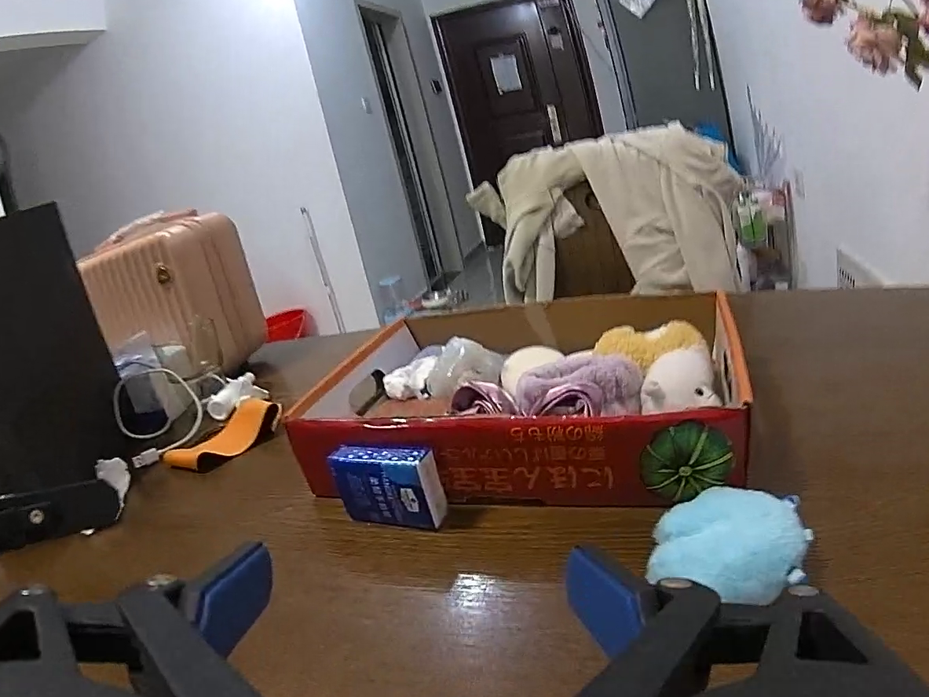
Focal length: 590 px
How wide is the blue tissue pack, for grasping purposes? 3.0 inches
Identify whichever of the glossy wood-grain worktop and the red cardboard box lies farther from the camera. The red cardboard box
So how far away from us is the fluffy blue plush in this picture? 10.0 inches
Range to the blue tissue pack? 15.2 inches
